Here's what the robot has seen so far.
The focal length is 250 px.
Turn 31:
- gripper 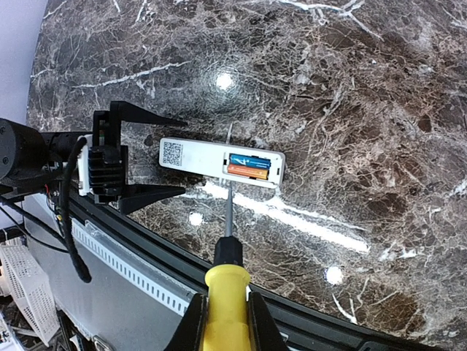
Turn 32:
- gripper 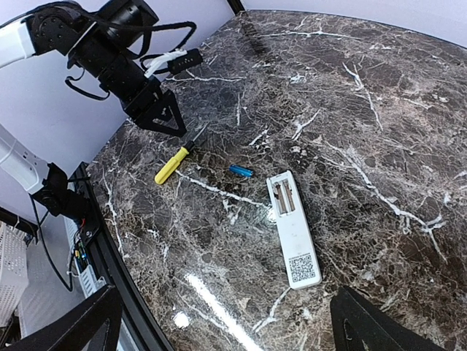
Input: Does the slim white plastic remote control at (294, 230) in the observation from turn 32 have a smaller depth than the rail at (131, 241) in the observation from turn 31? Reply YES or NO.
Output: YES
